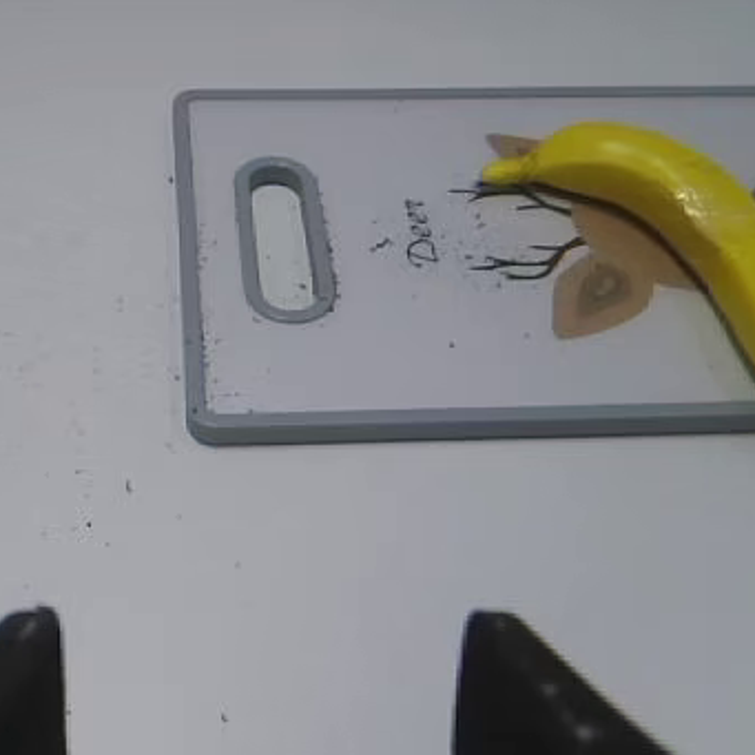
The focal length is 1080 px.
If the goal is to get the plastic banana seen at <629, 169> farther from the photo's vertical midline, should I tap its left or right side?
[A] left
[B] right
[A] left
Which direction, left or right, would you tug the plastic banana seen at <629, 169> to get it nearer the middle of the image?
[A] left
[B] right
[A] left
